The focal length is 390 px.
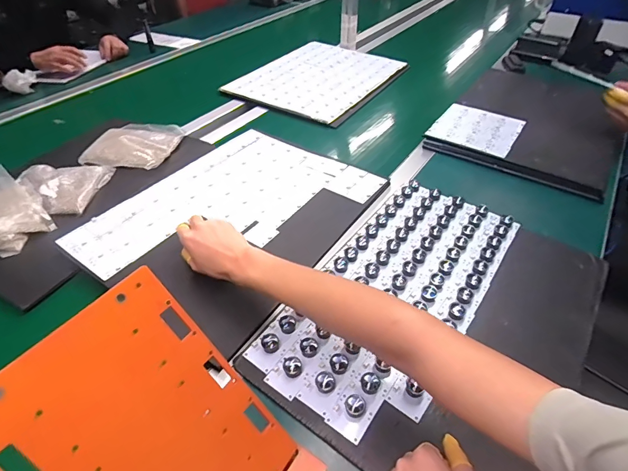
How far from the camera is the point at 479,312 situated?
55.5 centimetres

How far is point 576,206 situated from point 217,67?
3.842 ft

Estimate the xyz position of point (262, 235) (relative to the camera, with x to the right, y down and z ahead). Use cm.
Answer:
(-8.6, 0.0, 64.8)

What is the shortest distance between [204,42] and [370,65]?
597 millimetres

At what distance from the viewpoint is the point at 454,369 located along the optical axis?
0.339 meters

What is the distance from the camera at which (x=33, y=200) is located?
2.195 feet

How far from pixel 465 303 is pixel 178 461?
41.1 centimetres

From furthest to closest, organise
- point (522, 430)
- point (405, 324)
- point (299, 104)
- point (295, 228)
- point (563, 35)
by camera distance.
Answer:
point (563, 35) → point (299, 104) → point (295, 228) → point (405, 324) → point (522, 430)

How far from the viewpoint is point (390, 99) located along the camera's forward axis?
1.085 m

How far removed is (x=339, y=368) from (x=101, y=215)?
1.580 feet

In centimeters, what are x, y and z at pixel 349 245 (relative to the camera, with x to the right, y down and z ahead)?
(5.8, 1.6, 63.4)

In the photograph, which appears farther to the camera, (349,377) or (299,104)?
(299,104)

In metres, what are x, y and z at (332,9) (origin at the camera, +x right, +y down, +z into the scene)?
(0.076, -0.936, 1.603)

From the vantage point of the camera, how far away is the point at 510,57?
1.212 metres

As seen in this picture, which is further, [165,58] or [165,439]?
[165,58]

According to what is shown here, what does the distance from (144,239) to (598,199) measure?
2.727 feet

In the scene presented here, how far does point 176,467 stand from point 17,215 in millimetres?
543

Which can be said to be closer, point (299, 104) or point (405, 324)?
point (405, 324)

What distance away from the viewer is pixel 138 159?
787 millimetres

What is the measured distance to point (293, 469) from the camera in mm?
381

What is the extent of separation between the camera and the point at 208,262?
530 mm

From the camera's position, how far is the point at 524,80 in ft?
3.477

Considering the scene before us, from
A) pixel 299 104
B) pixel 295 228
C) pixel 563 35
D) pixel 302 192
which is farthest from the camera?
pixel 563 35
